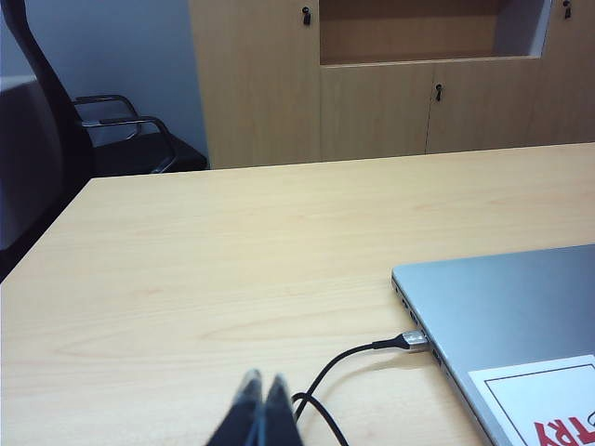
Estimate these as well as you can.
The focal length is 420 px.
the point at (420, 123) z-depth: 1.957 m
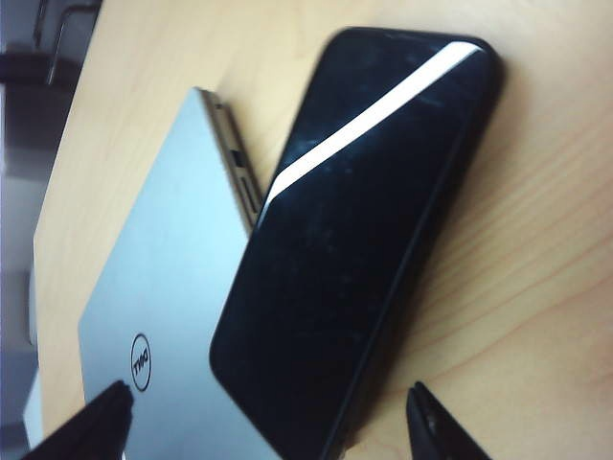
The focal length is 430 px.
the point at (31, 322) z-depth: 2.955 m
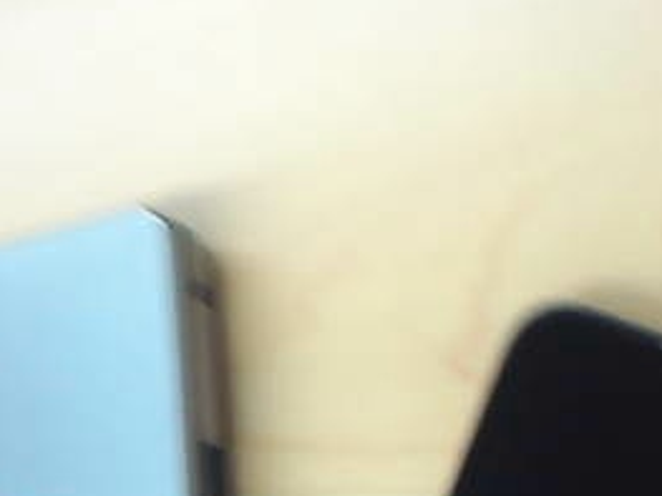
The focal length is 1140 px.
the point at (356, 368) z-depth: 0.268 m
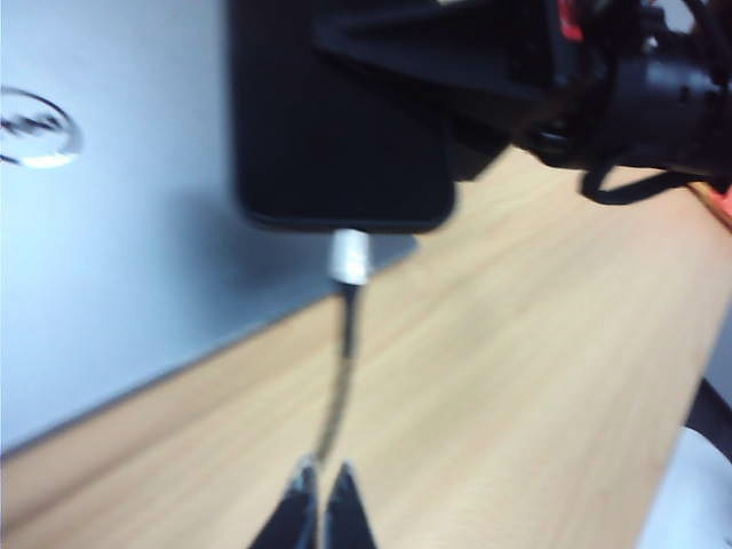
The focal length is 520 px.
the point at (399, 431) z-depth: 0.247 m
